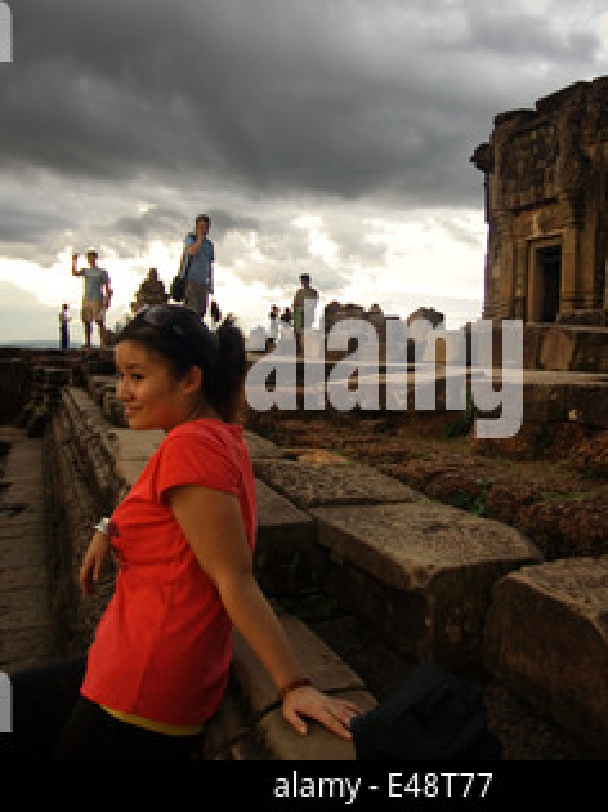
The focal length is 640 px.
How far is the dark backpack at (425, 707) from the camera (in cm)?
118.8
